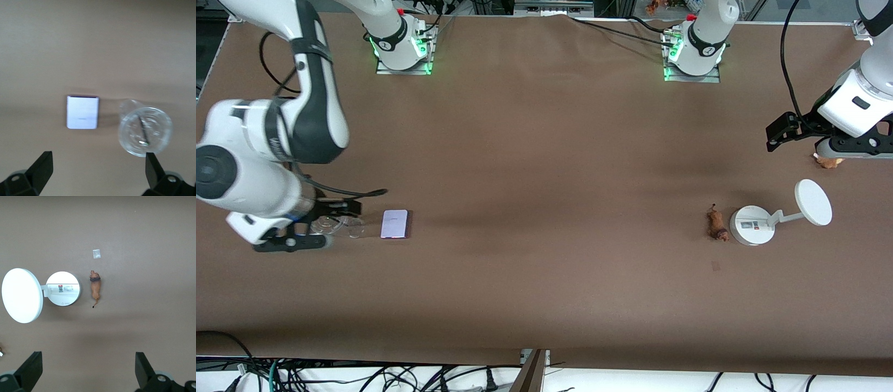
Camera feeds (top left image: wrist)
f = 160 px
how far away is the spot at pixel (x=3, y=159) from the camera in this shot I'd say 0.441 meters.
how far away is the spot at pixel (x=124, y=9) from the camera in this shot I'd say 0.365 meters.
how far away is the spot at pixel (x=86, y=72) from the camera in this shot I'd say 0.396 meters.
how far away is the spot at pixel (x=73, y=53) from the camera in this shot I'd say 0.385 meters.
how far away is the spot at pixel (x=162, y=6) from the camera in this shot I'd say 0.366 meters.
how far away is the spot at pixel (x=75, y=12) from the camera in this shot I'd say 0.364 meters.
